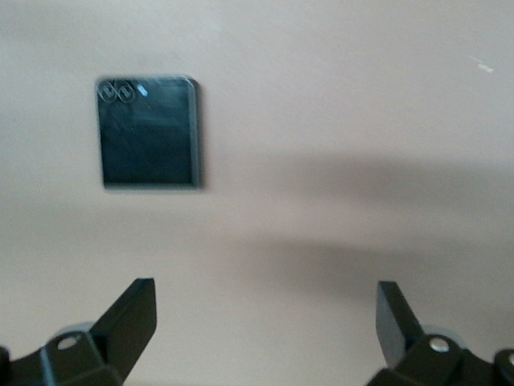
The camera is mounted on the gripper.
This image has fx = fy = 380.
Question: How wide is the small black phone, for grasping purposes?
Answer: 7.5 centimetres

Question: How far is the small black phone from me, looking through this camera?
Answer: 27.6 centimetres

